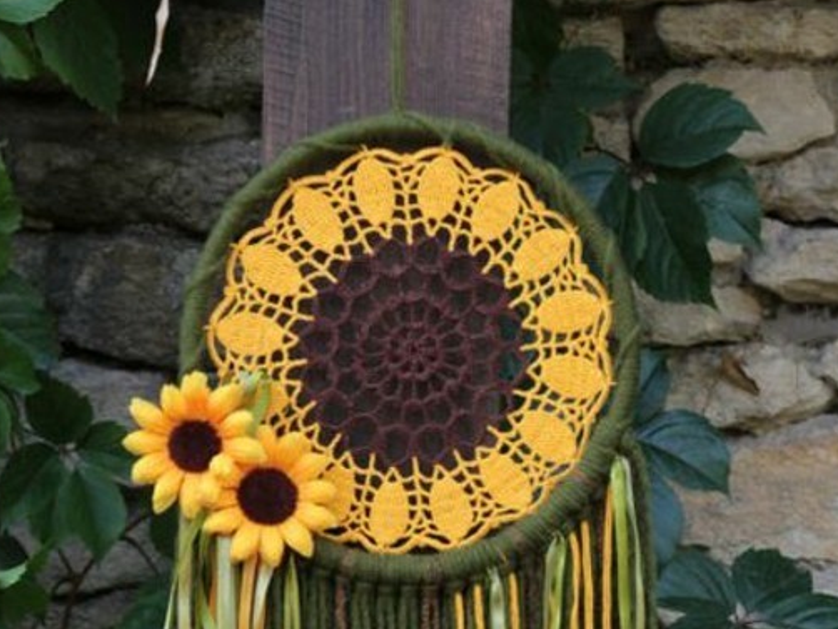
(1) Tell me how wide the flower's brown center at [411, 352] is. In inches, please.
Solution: About 4.1 inches.
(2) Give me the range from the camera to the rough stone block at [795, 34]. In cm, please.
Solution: About 172.6 centimeters.
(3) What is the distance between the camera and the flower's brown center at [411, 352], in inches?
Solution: About 54.4 inches.
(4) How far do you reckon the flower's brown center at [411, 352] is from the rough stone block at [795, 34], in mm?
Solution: About 458 millimeters.
